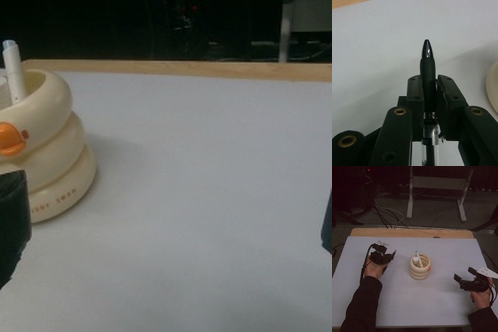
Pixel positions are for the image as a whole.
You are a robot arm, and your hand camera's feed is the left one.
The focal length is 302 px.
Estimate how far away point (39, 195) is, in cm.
22.7
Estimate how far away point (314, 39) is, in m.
1.710
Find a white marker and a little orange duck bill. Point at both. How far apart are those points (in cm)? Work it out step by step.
White marker: at (14, 68), depth ~ 21.8 cm
Little orange duck bill: at (7, 139), depth ~ 19.1 cm
Offset in the image plane ~ 5.4 cm
Depth offset = 21.8 - 19.1 = 2.7 cm
Total distance = sqrt(offset in the image plane**2 + depth offset**2) = sqrt(5.4**2 + 2.7**2) = 6.0 cm
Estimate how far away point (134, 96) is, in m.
0.399
